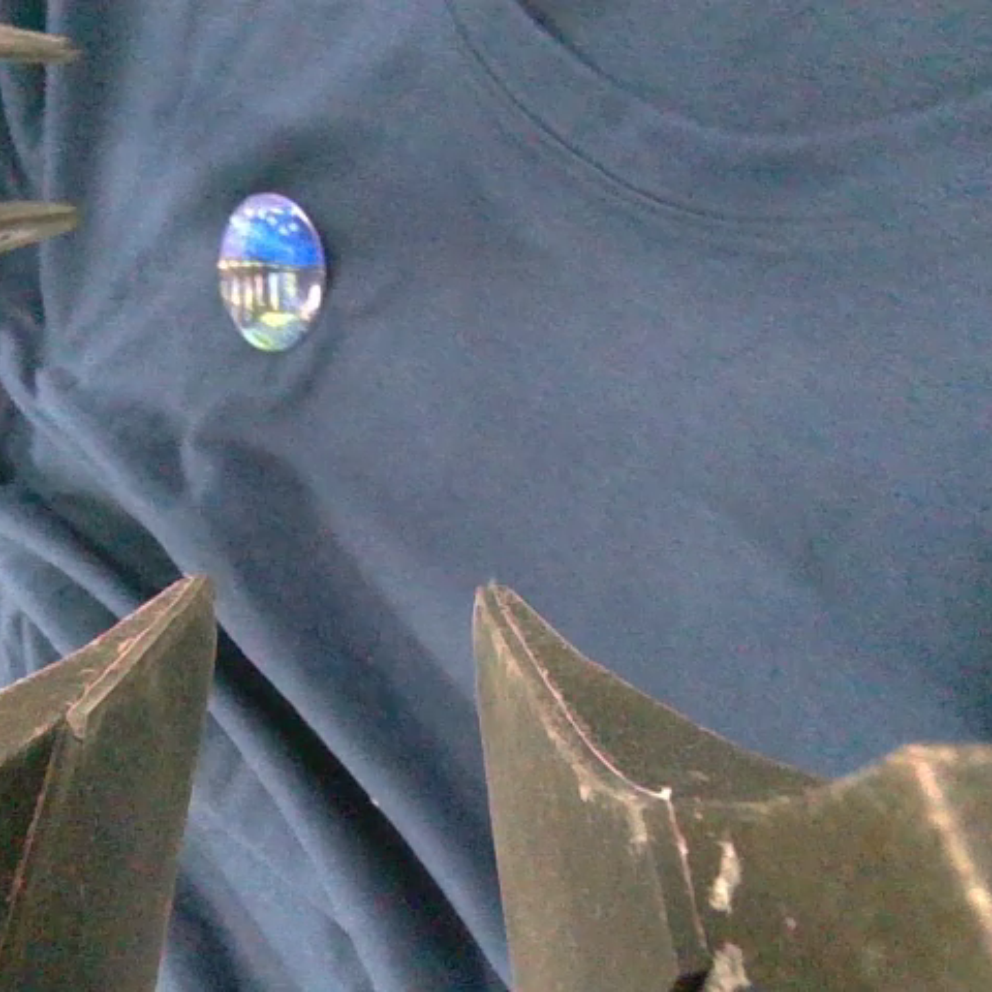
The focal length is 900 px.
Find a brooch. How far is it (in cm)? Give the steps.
Location: (271, 273)
Edge pixels: (271, 193), (271, 352)
Apparent size = 352 - 193 = 159 px
Real size ≈ 4.4 cm
Distance from the camera = focal length · real size / apparent size = 900 · 4.4 / 159 = 24.9 cm
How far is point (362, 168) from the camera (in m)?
0.231
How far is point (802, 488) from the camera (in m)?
0.178
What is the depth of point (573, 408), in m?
0.206
